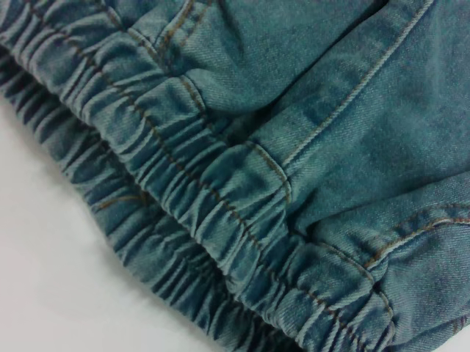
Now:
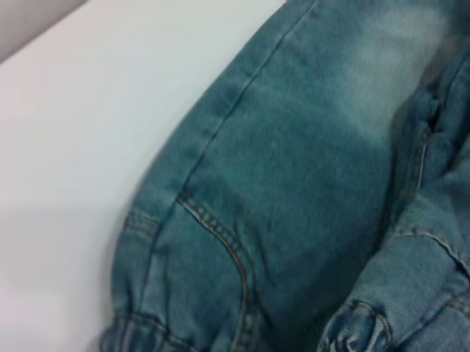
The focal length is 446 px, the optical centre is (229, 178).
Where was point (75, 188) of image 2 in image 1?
out of view
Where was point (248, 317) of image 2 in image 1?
[199, 5]
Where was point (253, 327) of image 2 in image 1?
[204, 18]
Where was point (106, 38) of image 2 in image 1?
out of view
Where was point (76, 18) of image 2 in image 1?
out of view
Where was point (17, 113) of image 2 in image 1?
out of view
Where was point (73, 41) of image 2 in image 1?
out of view
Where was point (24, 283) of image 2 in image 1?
out of view
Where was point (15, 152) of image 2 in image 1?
out of view
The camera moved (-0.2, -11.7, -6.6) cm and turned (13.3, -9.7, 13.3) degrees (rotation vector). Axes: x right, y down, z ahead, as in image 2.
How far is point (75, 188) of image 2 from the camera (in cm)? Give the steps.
In image 1: out of view, so can't triangulate
Depth ≈ 30.3 cm
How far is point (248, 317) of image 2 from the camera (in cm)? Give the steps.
In image 1: (199, 5)
Lens distortion: small
Without the rotation = (199, 5) rotated by (-13.3, 9.7, -13.3) degrees = (249, 118)
Shift in y = 118 − 317 = -199 px
Pixels from centre = 118 − 178 = -60 px
Depth = (focal length × move down − pixels from centre × move ahead) / shift = (446 × (-11.7) − (-60) × (-6.6)) / (-199) = (-5218.2 − 396) / (-199) = -5614.2 / (-199) = 28.2 cm
